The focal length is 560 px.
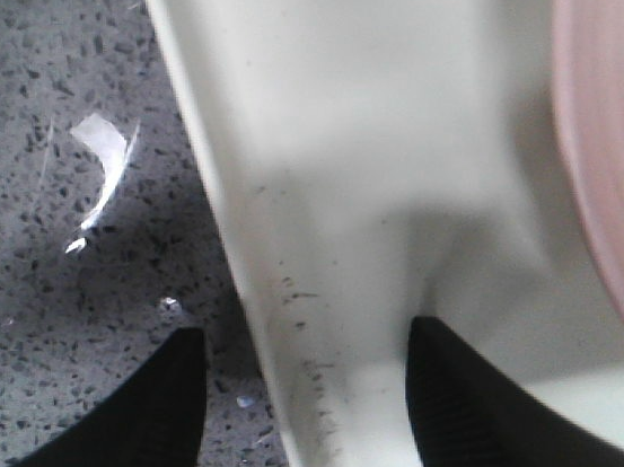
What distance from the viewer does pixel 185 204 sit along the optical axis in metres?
0.12

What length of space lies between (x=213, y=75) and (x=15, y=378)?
3.45 inches

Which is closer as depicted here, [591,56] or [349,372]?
[591,56]

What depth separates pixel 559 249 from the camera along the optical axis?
123 mm

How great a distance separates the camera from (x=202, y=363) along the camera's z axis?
0.11 m

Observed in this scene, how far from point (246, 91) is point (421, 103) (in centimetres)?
3.6

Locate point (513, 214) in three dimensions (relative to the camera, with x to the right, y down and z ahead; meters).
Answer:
(0.043, -0.004, 0.121)

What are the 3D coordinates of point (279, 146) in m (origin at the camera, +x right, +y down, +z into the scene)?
(-0.007, -0.019, 0.118)

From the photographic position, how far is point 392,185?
12.0 cm

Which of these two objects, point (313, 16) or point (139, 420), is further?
point (313, 16)

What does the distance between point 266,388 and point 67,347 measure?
4.8cm

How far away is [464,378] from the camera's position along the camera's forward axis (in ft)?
0.30

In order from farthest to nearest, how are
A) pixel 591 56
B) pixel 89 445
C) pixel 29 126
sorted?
pixel 29 126
pixel 591 56
pixel 89 445

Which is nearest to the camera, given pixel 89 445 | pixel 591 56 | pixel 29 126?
pixel 89 445

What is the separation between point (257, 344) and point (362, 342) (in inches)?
0.96

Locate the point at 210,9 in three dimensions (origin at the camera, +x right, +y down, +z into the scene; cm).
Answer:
(-2.0, -4.5, 11.1)

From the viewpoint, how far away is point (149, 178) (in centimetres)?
12.3

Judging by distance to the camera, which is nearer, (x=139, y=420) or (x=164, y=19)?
(x=139, y=420)

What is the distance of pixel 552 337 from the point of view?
128 mm

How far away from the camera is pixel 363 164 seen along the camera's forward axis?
0.12m

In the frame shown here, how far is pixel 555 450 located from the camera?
0.242ft

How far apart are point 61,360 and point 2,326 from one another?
0.051 feet

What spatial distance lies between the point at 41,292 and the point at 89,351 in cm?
1.8
